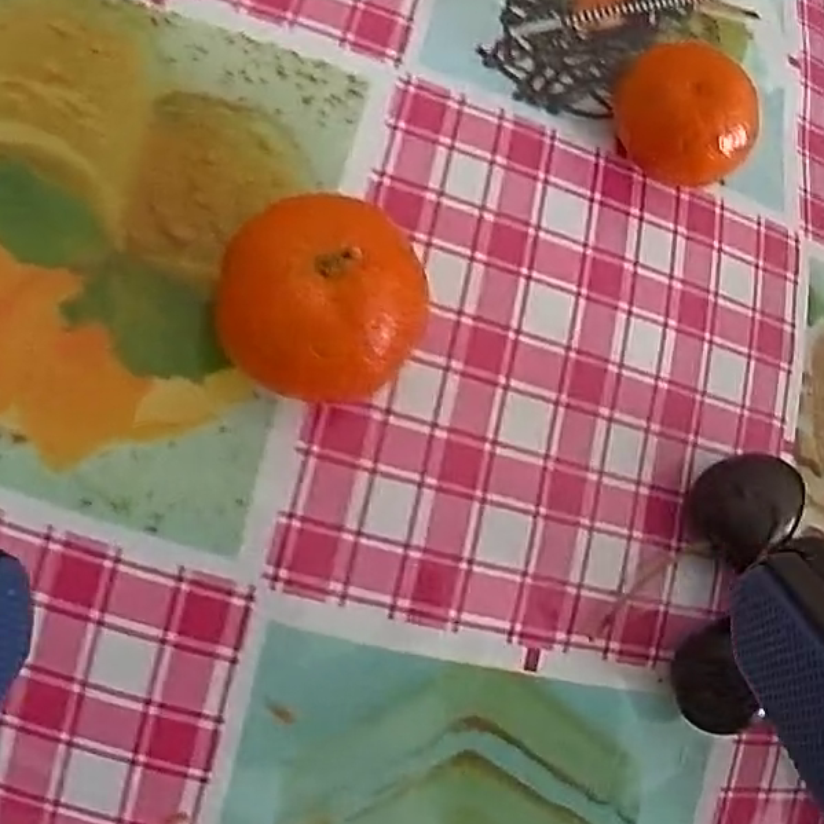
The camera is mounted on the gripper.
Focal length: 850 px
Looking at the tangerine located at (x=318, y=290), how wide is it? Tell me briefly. Approximately 39 mm.
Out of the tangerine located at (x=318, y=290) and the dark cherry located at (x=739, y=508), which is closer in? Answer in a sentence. The tangerine is closer.
